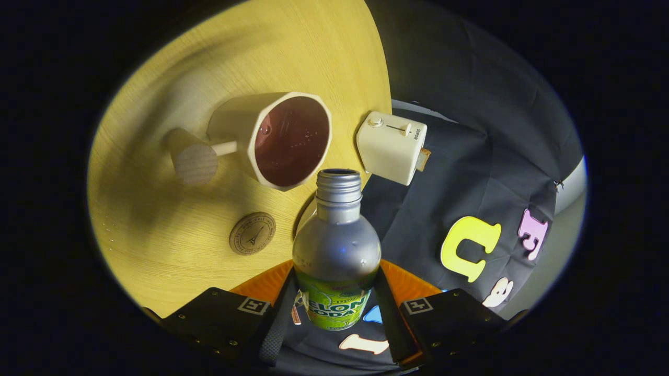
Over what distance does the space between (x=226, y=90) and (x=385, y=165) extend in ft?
1.396

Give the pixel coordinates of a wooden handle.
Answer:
[192,156]

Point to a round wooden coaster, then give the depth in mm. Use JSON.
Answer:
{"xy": [252, 233], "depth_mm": 247}

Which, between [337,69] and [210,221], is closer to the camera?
[210,221]

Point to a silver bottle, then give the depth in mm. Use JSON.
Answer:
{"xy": [336, 245], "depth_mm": 95}

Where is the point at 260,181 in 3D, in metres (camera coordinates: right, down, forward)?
(-0.053, -0.010, 0.107)

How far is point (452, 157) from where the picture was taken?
724mm

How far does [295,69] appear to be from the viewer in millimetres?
181

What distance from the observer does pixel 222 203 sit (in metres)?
0.187

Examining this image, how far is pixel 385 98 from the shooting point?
48.0cm

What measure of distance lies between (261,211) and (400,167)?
0.356m

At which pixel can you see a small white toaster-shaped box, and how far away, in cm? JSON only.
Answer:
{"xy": [392, 146], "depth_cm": 37.7}

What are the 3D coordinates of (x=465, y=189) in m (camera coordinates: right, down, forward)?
(0.610, -0.030, 0.662)

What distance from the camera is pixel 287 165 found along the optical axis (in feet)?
0.521

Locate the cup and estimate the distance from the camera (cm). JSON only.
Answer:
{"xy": [285, 138], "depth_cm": 17.5}

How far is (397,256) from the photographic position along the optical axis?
0.639m

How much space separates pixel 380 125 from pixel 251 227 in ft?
1.254

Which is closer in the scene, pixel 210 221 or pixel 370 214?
pixel 210 221

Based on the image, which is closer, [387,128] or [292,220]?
[292,220]

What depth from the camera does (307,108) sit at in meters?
0.131

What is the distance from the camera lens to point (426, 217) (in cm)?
66.6

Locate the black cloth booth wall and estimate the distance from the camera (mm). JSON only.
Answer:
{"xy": [470, 172], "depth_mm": 680}

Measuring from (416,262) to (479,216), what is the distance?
0.400 m
